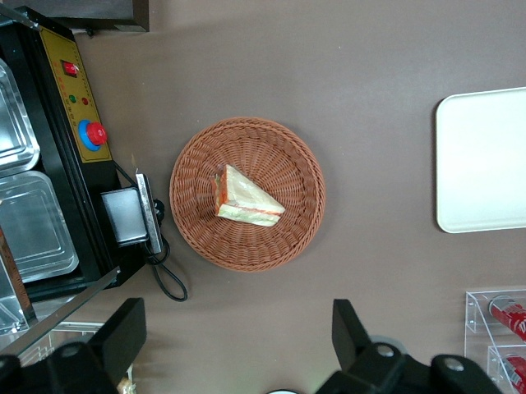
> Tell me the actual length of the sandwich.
Best guess, 14.7 cm.
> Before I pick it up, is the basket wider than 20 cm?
Yes.
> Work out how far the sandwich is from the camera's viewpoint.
Roughly 53.1 cm from the viewpoint.
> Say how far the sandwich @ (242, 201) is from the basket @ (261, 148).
About 13.6 cm.
